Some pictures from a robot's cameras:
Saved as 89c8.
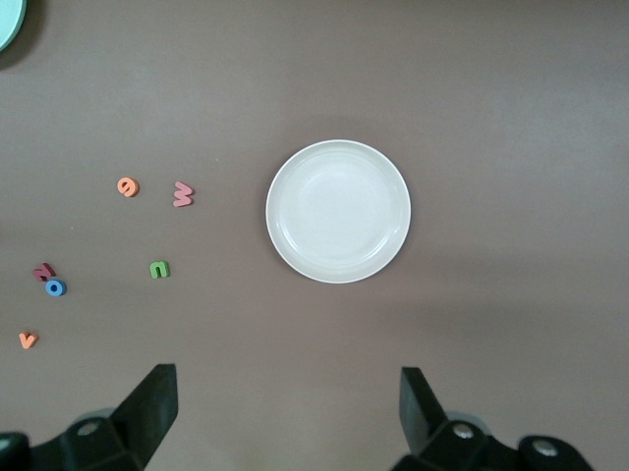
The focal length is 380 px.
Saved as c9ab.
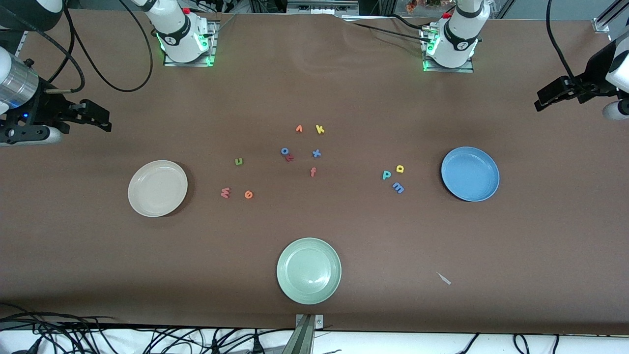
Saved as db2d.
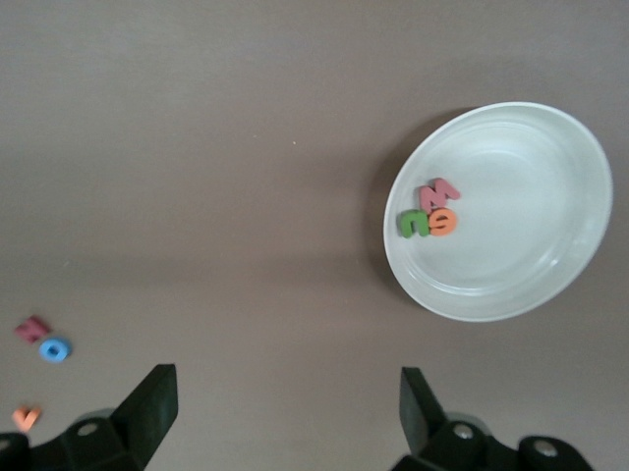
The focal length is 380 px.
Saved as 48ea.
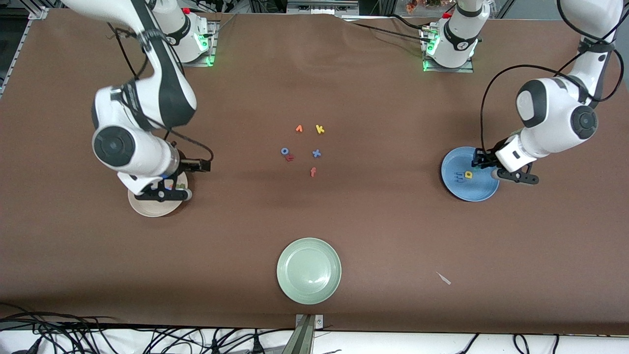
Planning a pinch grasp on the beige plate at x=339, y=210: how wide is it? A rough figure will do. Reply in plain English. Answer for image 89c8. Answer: From the image, the width of the beige plate at x=339, y=210 is estimated at 20 cm.
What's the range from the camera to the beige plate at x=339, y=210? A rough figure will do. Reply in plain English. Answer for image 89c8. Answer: Looking through the camera, the beige plate at x=339, y=210 is about 54 cm away.
